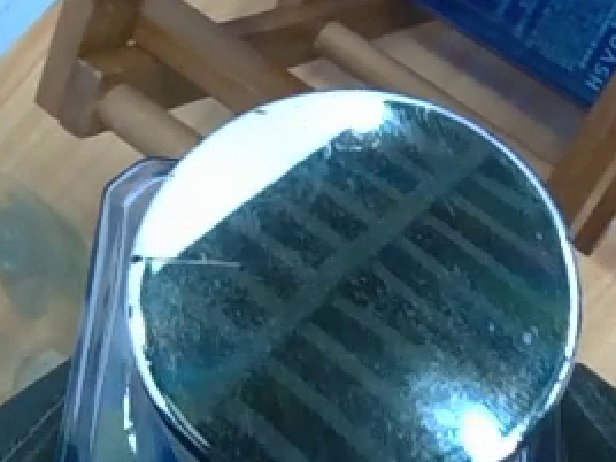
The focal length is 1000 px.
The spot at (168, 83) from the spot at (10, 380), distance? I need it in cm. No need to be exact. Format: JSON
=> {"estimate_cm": 8}
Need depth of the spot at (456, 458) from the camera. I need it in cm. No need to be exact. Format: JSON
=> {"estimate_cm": 9}
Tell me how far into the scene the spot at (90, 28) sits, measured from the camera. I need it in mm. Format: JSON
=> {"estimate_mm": 244}
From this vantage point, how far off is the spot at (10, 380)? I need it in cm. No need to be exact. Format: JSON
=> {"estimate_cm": 25}
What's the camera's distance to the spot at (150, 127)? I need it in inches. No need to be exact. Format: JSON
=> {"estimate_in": 10}
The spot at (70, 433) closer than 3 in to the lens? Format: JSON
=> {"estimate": false}
